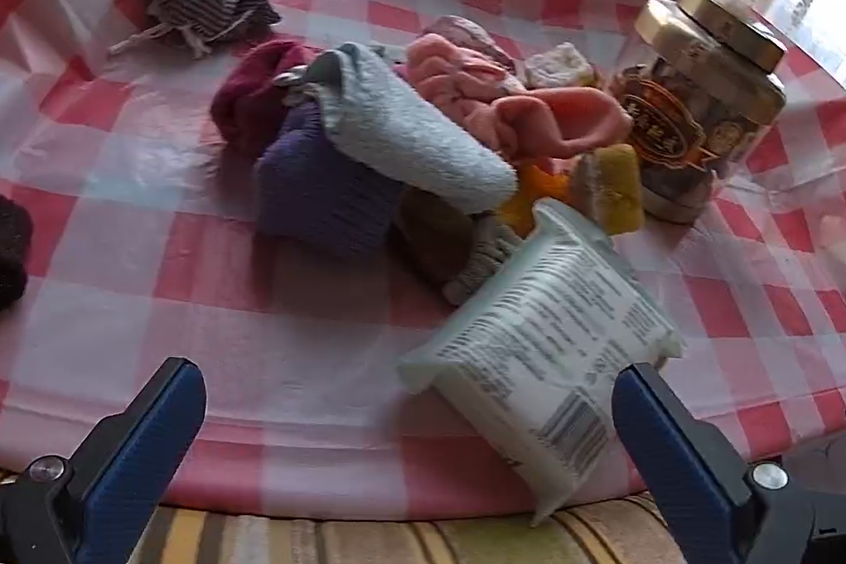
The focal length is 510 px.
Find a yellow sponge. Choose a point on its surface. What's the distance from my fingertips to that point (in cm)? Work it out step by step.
Where the fingertips would meet: at (406, 352), depth ≈ 13.1 cm
Yellow sponge: at (606, 175), depth ≈ 26.1 cm
Ahead = object depth - fingertip depth = 26.1 - 13.1 = 13.0 cm
Right of the fingertips ≈ 10.8 cm
Down from the fingertips ≈ -5.8 cm
Straight-line distance = sqrt(ahead^2 + right^2 + down^2) = sqrt(13.0^2 + 10.8^2 + (-5.8)^2) = 17.9 cm
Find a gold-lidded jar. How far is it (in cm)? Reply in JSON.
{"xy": [694, 79], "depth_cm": 30.2}
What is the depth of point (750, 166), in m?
0.507
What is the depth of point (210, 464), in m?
0.170
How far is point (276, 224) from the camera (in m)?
0.231
